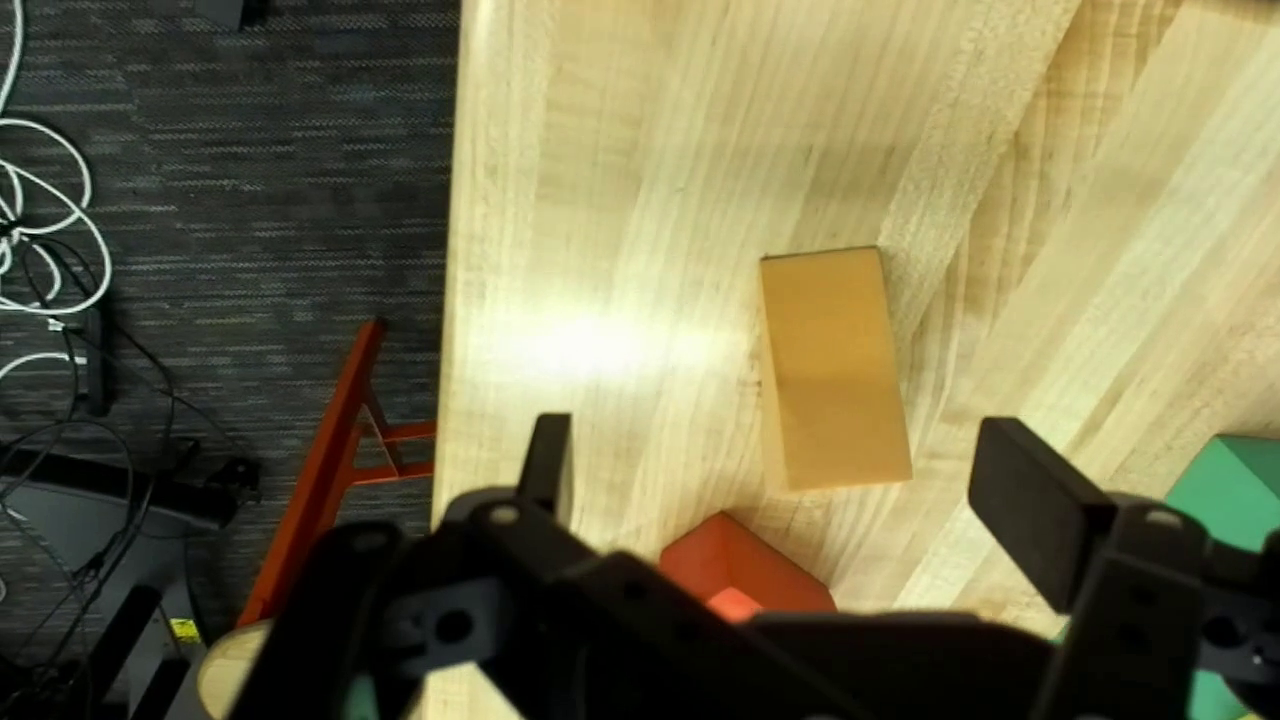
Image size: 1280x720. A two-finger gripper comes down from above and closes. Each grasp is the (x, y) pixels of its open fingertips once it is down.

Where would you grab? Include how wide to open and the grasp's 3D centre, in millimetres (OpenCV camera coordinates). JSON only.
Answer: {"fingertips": [[734, 370], [925, 347]], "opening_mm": 60, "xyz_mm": [59, 0, 232]}

